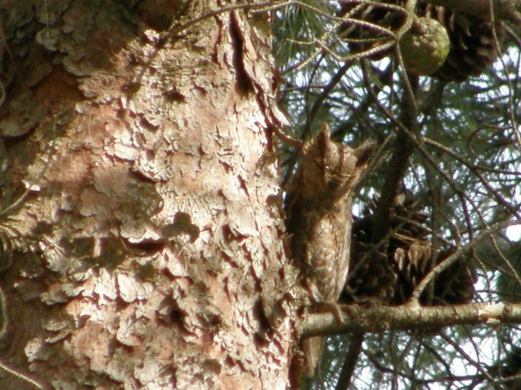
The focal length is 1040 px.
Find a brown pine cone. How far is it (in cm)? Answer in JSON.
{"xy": [465, 43], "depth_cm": 86.5}
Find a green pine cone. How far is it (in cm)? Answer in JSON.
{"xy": [425, 46], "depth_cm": 70.9}
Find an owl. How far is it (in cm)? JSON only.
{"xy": [324, 221], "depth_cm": 88.1}
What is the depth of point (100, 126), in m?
0.636
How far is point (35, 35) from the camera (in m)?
0.651
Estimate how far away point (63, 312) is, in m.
0.598
